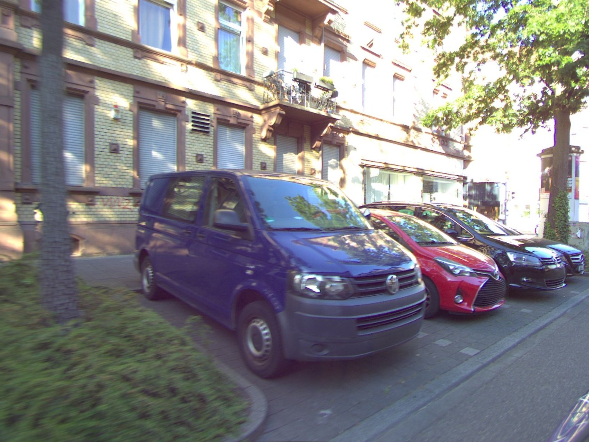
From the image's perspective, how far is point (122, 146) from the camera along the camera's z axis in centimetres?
936

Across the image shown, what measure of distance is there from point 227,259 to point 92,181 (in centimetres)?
678

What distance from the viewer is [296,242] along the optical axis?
3.20m

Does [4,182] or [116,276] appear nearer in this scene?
[116,276]

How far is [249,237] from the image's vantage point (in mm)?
3461

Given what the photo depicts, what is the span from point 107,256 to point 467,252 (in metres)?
7.72

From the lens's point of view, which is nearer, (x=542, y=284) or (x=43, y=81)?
(x=43, y=81)

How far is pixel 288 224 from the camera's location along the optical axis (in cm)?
346

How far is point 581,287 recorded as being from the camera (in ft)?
24.9

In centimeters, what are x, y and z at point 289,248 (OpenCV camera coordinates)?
(-4, 23, 312)

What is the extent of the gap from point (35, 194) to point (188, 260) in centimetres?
594

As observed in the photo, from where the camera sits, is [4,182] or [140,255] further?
[4,182]

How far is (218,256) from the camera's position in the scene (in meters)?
3.88

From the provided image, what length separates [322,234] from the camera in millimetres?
3377

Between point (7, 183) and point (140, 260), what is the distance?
4.20m

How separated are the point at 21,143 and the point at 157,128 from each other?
124 inches

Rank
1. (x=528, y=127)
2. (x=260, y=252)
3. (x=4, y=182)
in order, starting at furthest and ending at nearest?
(x=528, y=127) → (x=4, y=182) → (x=260, y=252)

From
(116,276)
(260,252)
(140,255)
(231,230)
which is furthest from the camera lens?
(116,276)

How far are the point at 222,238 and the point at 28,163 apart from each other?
684 cm

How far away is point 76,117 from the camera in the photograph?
885 centimetres

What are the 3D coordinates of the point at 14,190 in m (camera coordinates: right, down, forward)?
(-5.98, -0.63, 7.85)

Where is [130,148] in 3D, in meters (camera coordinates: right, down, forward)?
(-4.23, -1.80, 9.47)

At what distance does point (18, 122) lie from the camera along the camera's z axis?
7.94 meters
